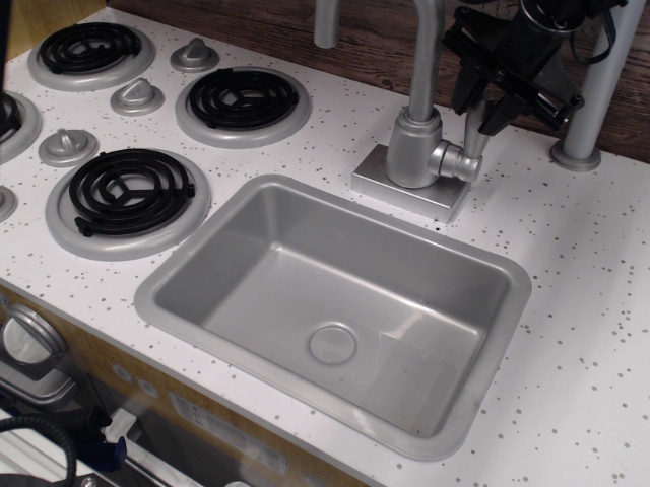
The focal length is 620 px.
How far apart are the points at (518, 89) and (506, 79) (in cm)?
1.1
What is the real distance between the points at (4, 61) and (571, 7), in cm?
30.9
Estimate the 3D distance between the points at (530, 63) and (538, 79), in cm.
1.6
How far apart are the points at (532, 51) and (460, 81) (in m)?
0.063
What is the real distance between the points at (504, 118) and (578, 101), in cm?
5.0
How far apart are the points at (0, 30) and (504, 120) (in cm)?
36.2
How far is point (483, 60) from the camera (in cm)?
41.9
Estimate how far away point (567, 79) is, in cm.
40.1
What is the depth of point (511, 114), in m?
0.420
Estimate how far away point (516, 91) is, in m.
0.413
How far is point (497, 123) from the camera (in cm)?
43.6
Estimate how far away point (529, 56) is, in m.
0.383
